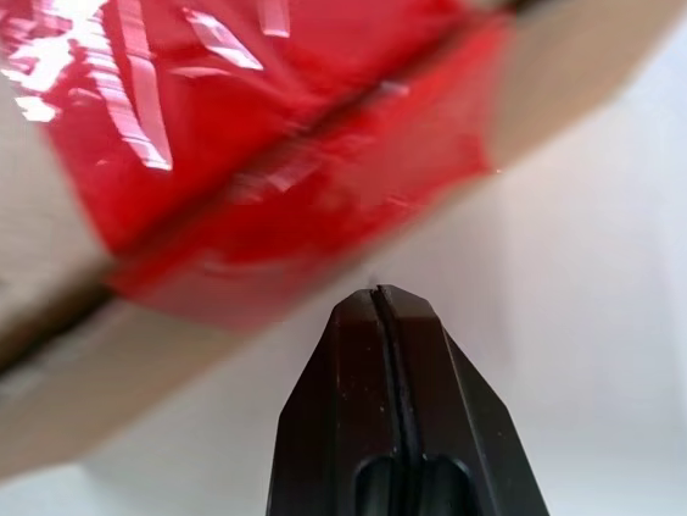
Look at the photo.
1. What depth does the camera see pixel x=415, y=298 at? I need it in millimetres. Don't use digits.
Seventy-nine millimetres.
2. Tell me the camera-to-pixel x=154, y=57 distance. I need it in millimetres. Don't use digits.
Fifty-six millimetres.
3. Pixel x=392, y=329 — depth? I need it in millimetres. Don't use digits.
Seventy-two millimetres.
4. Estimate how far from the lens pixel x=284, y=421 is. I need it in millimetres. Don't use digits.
Sixty-five millimetres.
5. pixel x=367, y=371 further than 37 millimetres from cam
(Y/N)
Y.
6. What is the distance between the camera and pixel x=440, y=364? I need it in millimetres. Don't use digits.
Sixty-seven millimetres.
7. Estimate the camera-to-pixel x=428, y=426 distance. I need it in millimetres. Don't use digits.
Sixty millimetres.
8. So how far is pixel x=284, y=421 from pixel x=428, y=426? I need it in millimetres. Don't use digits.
Nineteen millimetres.
